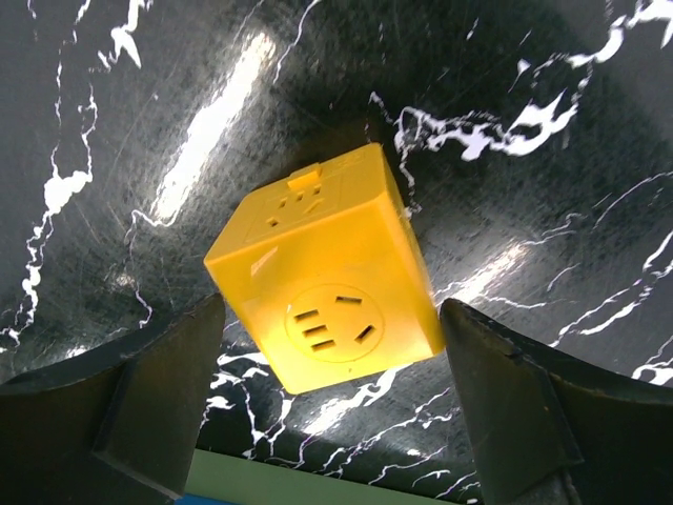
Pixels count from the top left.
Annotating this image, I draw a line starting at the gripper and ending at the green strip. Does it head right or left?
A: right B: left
B: left
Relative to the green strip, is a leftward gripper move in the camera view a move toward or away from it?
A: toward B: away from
A: toward
